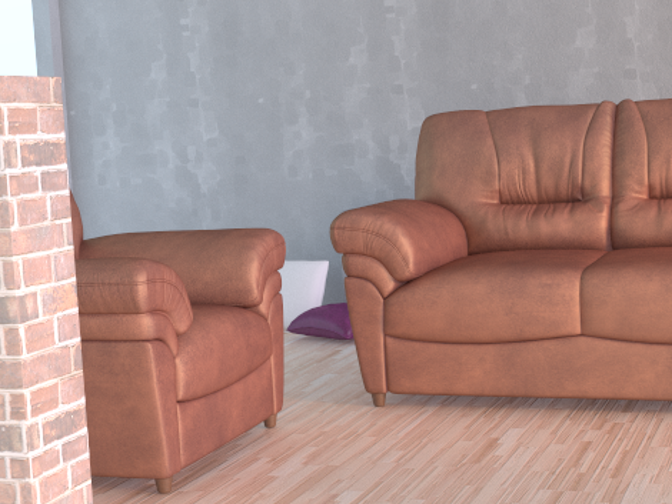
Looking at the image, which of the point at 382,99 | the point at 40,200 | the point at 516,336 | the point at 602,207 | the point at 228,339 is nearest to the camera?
the point at 40,200

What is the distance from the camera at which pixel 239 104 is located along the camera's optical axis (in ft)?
20.1

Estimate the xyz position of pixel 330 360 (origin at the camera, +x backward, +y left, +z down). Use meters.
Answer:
(-5.05, 0.02, 0.43)

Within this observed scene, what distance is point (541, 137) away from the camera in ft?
15.1

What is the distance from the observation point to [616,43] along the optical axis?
5443mm

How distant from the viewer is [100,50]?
250 inches

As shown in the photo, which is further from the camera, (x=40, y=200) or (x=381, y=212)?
(x=381, y=212)

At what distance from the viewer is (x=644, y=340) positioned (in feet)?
12.5

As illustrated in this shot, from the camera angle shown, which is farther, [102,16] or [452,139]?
[102,16]

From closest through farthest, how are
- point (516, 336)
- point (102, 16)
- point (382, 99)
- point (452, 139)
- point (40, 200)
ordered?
point (40, 200) → point (516, 336) → point (452, 139) → point (382, 99) → point (102, 16)

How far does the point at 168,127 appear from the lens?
247 inches

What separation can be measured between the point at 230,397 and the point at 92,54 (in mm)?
3222

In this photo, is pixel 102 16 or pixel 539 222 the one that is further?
pixel 102 16

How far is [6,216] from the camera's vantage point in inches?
90.7

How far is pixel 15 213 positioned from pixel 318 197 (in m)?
3.74

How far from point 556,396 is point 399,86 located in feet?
7.44

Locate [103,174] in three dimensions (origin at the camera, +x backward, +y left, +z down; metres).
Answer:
(-6.43, 1.18, -0.39)

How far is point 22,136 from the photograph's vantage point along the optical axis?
234 cm

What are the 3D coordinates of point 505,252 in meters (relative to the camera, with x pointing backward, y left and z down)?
(-4.46, -0.60, 0.00)

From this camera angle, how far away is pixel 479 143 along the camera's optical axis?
4680mm

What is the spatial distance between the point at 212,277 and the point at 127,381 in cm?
67

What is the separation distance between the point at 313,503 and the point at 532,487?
549 millimetres

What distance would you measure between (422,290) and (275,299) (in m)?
0.47
